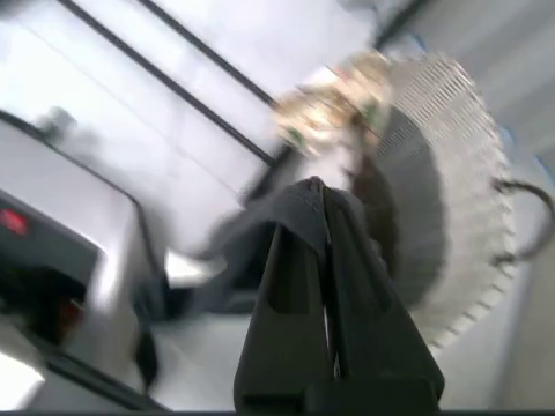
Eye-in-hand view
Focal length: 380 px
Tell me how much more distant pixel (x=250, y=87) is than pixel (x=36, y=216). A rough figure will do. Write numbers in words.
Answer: Forty-six centimetres.
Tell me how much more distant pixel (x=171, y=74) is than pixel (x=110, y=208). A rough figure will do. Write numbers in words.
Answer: Thirty-six centimetres.
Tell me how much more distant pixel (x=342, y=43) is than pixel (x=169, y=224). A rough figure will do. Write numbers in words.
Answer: Thirty centimetres.
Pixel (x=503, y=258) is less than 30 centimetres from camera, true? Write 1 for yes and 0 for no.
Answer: 0
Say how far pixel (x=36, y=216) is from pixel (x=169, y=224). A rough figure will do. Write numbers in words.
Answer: Thirty-four centimetres.
